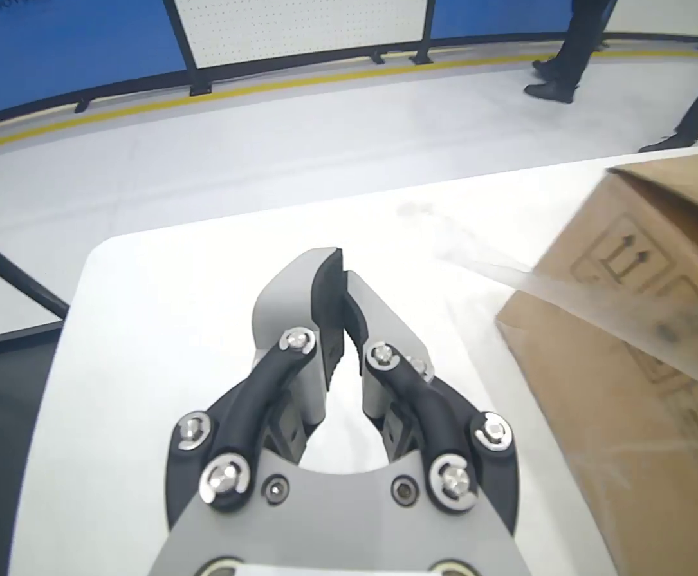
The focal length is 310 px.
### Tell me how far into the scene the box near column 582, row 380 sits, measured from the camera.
~18.7 cm

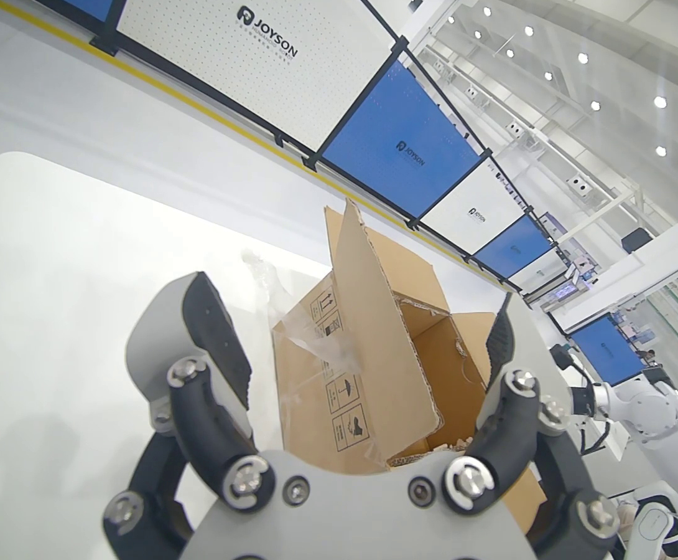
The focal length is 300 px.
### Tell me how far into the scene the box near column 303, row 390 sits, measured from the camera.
~39.5 cm

